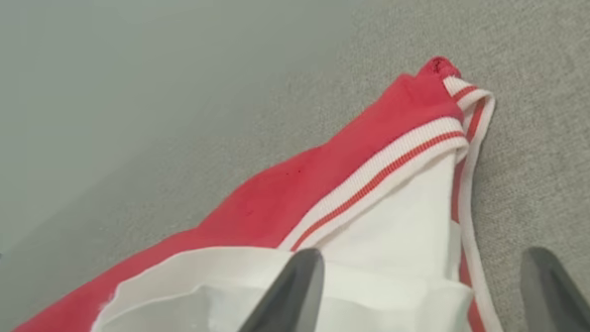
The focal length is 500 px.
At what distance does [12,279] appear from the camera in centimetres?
51.8

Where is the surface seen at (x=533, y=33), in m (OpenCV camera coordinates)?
(0.091, -0.052, 0.184)

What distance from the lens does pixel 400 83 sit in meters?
0.183

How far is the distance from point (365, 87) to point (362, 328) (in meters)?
0.149

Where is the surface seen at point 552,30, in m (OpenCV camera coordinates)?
(0.096, -0.052, 0.178)

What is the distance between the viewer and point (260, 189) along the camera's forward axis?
0.709 ft

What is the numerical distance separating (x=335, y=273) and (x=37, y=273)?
0.380m

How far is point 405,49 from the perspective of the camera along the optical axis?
24.5 cm

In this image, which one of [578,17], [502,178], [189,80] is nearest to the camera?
[502,178]

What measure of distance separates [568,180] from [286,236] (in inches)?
3.85

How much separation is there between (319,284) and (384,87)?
0.495 ft

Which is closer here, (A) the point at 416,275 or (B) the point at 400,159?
(A) the point at 416,275

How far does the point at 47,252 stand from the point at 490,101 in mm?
422

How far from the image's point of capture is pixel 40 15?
0.814 metres

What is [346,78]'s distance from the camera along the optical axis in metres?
0.269

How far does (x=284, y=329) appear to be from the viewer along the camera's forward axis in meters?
0.085

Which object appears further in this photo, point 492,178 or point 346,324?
point 492,178

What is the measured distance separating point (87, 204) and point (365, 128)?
1.214 feet

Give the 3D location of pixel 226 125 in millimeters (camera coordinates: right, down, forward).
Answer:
(-43, -25, 346)

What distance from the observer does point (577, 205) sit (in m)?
0.126

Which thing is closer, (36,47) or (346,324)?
(346,324)

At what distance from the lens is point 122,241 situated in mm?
335

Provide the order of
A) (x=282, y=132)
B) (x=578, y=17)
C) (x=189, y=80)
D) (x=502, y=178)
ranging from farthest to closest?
1. (x=189, y=80)
2. (x=282, y=132)
3. (x=578, y=17)
4. (x=502, y=178)
